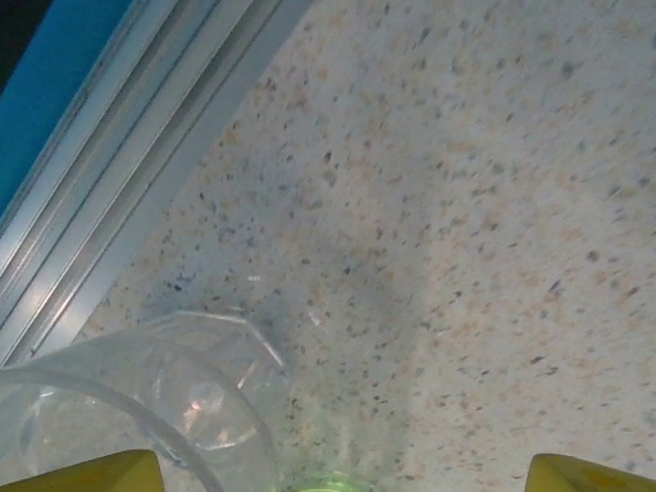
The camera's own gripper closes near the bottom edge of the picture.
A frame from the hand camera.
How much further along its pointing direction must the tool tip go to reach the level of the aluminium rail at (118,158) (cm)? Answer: 11.8 centimetres.
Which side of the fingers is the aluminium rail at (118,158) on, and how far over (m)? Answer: 0.084 metres left.
